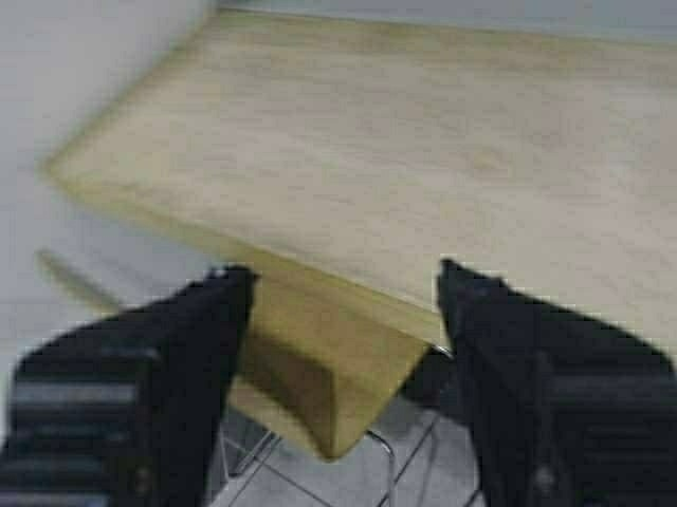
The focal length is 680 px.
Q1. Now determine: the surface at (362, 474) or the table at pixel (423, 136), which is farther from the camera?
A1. the surface at (362, 474)

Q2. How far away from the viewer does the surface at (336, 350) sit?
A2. 1095 mm

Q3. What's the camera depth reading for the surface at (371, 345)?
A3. 1100 mm

